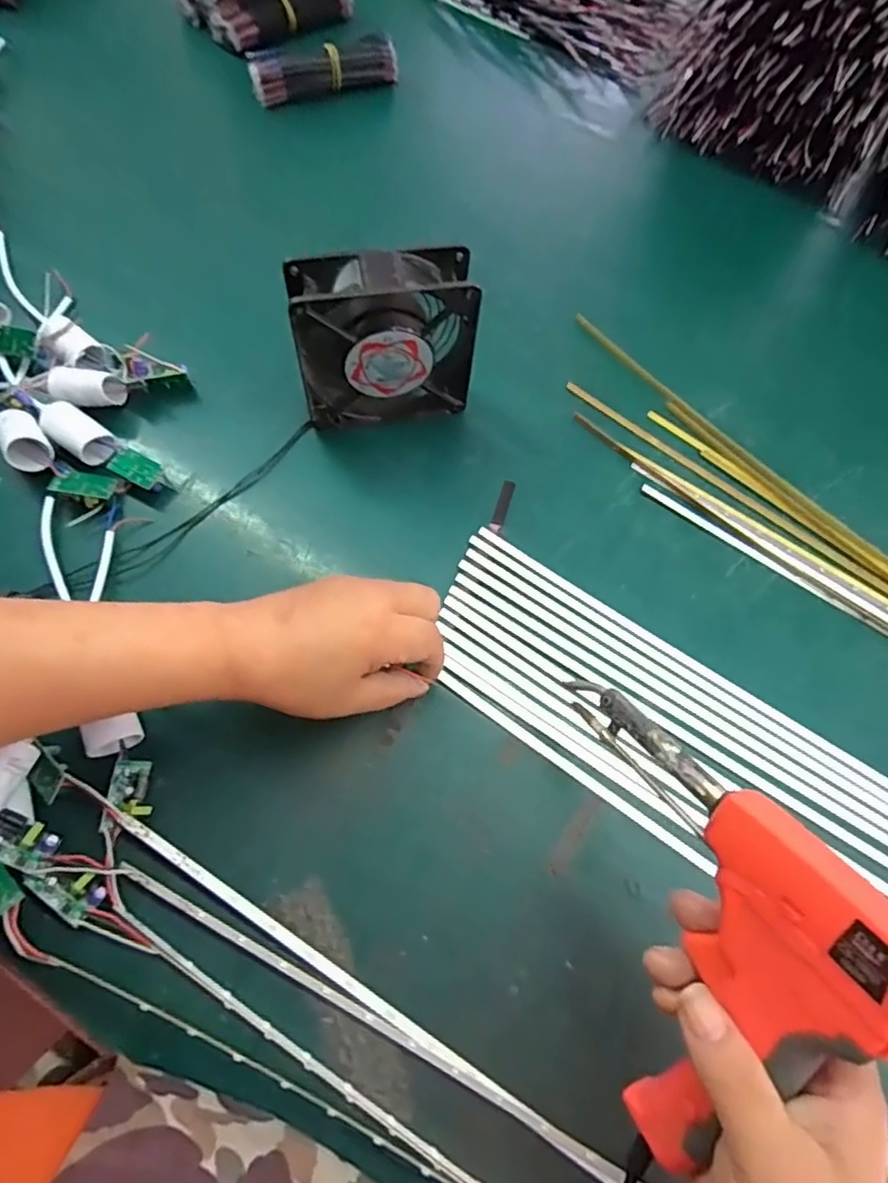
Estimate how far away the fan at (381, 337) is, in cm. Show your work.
Opposite edges: (289, 319), (479, 319)
True size ≈ 13.3 cm
Size in the image = 479 - 289 = 190 px
Focal length ≈ 610 px
Distance from the camera = focal length × true size / size in the image = 610 × 13.3 / 190 = 42.7 cm
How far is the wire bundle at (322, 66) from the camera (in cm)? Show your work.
Opposite edges: (251, 84), (396, 56)
True size ≈ 15.2 cm
Size in the image = √((396 - 251)² + (84 - 56)²) = 148 px
Distance from the camera = focal length × true size / size in the image = 610 × 15.2 / 148 = 62.6 cm
